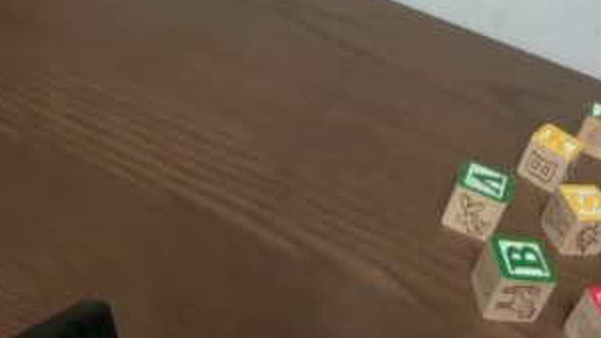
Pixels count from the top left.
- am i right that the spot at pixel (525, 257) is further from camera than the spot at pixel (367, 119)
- No
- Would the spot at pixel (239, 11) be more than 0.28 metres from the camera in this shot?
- Yes
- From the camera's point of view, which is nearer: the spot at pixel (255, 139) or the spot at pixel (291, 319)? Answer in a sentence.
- I'd say the spot at pixel (291, 319).
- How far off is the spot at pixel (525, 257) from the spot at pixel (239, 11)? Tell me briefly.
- Around 0.318 metres, point to point.
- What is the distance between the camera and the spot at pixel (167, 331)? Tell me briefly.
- Estimated at 0.291 metres.
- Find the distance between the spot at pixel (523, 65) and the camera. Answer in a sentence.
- Its depth is about 0.562 metres.
